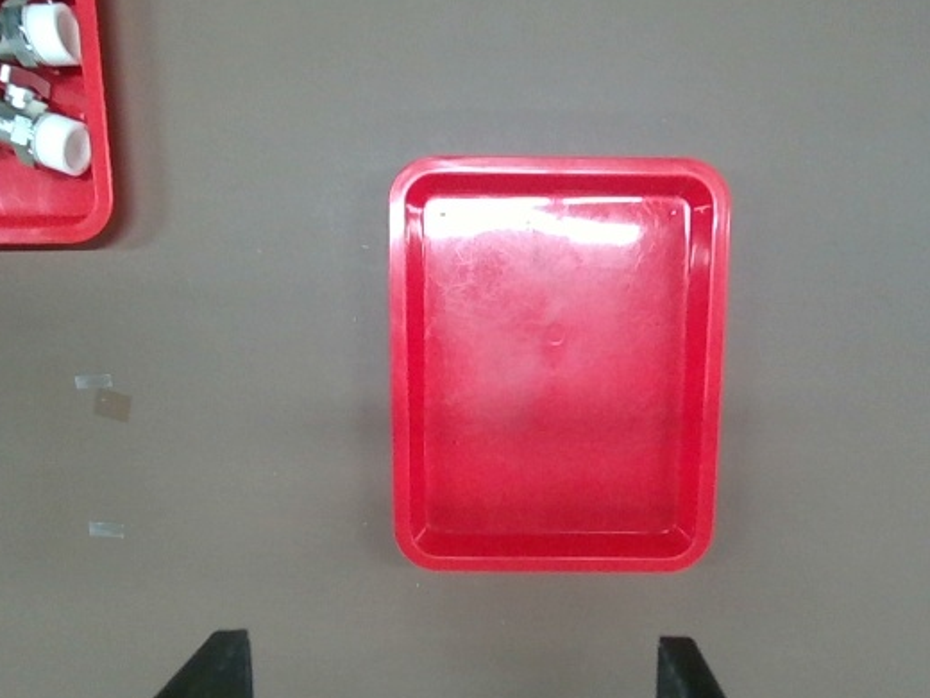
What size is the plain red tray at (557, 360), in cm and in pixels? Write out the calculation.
Actual span ≈ 32.9 cm
Edges: (556, 570), (560, 158)
Span in pixels = √((560 - 556)² + (570 - 158)²) = 412 px
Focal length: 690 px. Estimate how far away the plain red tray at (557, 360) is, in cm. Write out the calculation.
Distance from the camera = focal length · actual span / span in pixels = 690 · 32.9 / 412 = 55.1 cm
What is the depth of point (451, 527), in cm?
60.1
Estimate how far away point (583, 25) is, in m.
0.539
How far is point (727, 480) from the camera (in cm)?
59.4
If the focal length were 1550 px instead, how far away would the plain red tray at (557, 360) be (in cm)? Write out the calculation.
Distance from the camera = focal length · actual span / span in pixels = 1550 · 32.9 / 412 = 123.8 cm
